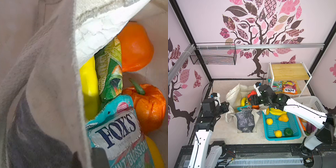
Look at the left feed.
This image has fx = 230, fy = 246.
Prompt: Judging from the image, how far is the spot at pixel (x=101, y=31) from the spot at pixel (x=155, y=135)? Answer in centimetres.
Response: 25.1 cm

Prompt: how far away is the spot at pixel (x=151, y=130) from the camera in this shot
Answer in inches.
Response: 13.7 in

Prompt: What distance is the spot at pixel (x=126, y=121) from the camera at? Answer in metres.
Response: 0.285 m

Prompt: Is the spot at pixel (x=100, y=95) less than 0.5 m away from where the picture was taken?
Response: Yes

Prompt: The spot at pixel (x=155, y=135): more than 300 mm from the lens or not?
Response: Yes

